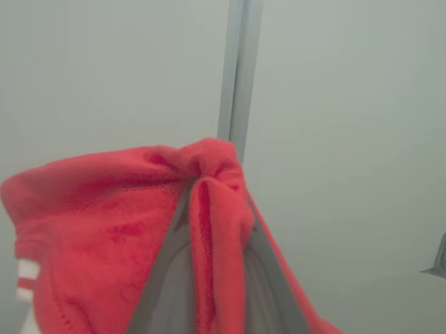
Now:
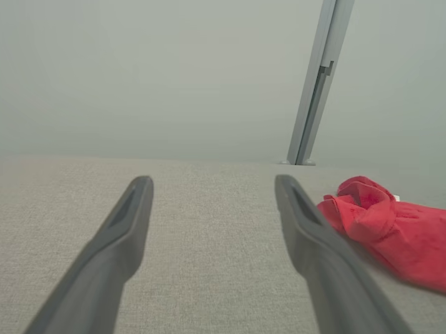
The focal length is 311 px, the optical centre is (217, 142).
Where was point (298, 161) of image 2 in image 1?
hidden
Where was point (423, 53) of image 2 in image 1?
[318, 149]
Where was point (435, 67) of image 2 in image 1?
[330, 160]
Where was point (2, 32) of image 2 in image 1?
out of view
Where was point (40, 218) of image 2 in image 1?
out of view
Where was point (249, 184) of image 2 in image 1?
out of view
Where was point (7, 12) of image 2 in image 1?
out of view
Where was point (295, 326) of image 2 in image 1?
out of view
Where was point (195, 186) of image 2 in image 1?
out of view
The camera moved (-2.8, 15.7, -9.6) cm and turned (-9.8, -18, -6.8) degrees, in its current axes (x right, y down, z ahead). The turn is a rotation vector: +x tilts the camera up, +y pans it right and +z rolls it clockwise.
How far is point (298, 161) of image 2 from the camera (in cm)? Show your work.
Match in image 1: hidden, so can't triangulate
Estimated depth ≈ 84.3 cm
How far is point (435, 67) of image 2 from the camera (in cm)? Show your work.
Match in image 1: (330, 160)
Lens distortion: too large to triangulate
Estimated depth ≈ 75.7 cm
